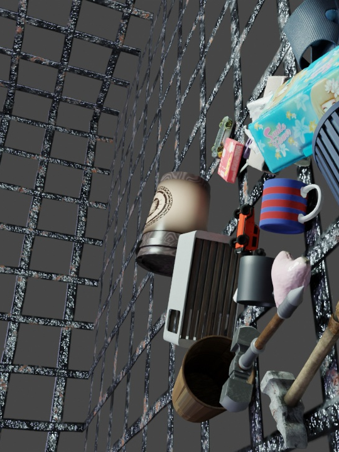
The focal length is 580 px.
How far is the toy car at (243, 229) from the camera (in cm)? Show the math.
Opposite edges: (247, 204), (243, 254)
Real size across the line of sight ≈ 9.9 cm
Apparent size = √((247 − 243)² + (254 − 204)²) = 50 px
Distance = focal length × real size / apparent size = 580 × 9.9 / 50 = 114.8 cm
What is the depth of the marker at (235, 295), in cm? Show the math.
Opposite edges: (263, 248), (233, 301)
Real size across the line of sight ≈ 11.5 cm
Apparent size = √((263 − 233)² + (301 − 248)²) = 61 px
Distance = focal length × real size / apparent size = 580 × 11.5 / 61 = 109.3 cm
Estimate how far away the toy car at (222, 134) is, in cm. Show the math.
Opposite edges: (228, 116), (215, 158)
Real size across the line of sight ≈ 10.6 cm
Apparent size = √((228 − 215)² + (158 − 116)²) = 44 px
Distance = focal length × real size / apparent size = 580 × 10.6 / 44 = 139.7 cm
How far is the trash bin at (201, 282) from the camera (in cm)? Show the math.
Opposite edges: (205, 231), (187, 348)
Real size across the line of sight ≈ 24.5 cm
Apparent size = √((205 − 187)² + (348 − 231)²) = 118 px
Distance = focal length × real size / apparent size = 580 × 24.5 / 118 = 120.4 cm
